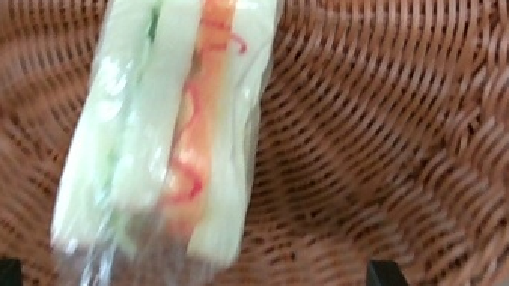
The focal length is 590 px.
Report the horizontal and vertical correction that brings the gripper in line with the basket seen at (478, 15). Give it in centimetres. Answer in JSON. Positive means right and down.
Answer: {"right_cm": 10.7, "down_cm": -6.7}
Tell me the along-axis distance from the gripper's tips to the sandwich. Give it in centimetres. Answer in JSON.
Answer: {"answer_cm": 2.0}
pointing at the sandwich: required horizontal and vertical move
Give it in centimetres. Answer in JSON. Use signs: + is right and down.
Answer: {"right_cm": -0.2, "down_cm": -5.7}
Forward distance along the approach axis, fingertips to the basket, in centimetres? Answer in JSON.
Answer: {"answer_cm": 8.2}
